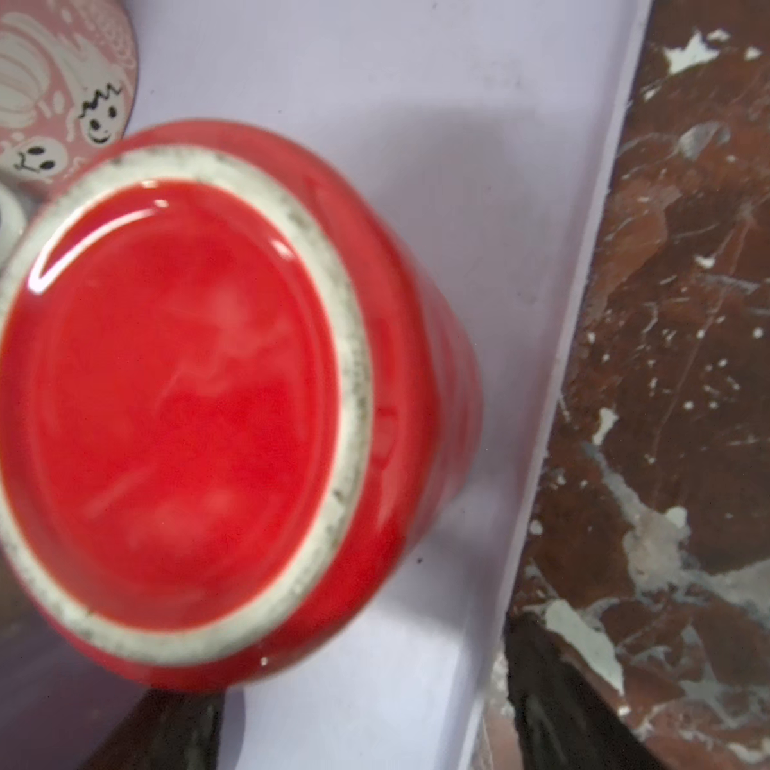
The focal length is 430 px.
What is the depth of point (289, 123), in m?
0.153
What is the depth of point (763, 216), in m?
0.115
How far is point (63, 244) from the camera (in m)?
0.069
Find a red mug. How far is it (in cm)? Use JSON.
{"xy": [228, 405], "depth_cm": 6.5}
